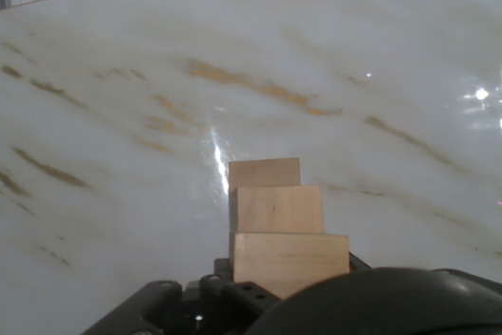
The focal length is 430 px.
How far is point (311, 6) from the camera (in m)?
0.36
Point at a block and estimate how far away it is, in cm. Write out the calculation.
Position in the image: (275, 209)
Opposite edges: (237, 209), (322, 209)
Size in the image = 322 − 237 = 85 px
Physical size ≈ 4.7 cm
Distance = focal length × physical size / size in the image = 430 × 4.7 / 85 = 23.8 cm
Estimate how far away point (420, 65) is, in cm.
35.0
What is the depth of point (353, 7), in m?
0.36
